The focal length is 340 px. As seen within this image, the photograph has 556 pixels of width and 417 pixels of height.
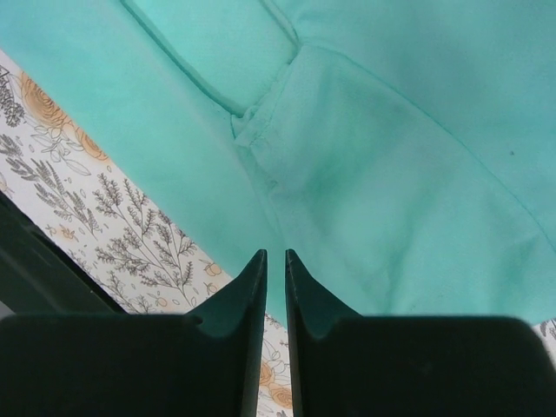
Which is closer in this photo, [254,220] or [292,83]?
[292,83]

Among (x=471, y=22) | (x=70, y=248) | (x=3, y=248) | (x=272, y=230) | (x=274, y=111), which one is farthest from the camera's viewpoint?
(x=3, y=248)

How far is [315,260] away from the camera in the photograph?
8.36 inches

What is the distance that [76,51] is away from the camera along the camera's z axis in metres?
0.200

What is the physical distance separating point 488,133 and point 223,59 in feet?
0.456

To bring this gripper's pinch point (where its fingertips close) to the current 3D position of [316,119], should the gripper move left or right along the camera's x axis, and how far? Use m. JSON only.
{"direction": "right", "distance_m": 0.021}

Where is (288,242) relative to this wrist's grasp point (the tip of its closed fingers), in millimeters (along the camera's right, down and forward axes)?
(8, 0, 65)

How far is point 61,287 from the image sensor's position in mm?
315

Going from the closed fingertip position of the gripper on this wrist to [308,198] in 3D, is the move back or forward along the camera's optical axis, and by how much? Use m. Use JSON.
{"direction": "forward", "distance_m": 0.050}

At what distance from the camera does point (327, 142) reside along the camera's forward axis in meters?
0.181

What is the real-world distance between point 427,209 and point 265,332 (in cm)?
15.7

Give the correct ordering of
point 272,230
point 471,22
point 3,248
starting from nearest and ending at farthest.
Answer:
point 471,22 < point 272,230 < point 3,248

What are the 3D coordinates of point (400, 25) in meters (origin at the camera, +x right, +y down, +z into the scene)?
(0.055, -0.085, 0.153)

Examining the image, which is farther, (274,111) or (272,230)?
(272,230)

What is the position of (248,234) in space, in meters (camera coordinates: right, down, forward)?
(-0.020, 0.015, 0.229)

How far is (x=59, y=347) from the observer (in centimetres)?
3.2

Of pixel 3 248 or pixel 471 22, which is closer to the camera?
pixel 471 22

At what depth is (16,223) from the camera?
29.0 centimetres

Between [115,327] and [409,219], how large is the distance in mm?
178

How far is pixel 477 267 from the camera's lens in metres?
0.188

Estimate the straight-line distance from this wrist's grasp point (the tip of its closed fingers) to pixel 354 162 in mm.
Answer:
72

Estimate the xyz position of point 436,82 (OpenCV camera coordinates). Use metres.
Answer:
(0.075, -0.061, 0.160)

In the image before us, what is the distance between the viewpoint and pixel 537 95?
0.497 ft

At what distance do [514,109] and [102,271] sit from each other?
30.6 cm

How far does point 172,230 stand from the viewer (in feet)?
0.809

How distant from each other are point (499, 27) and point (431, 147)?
0.185 ft

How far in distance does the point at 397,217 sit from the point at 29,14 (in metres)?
0.244
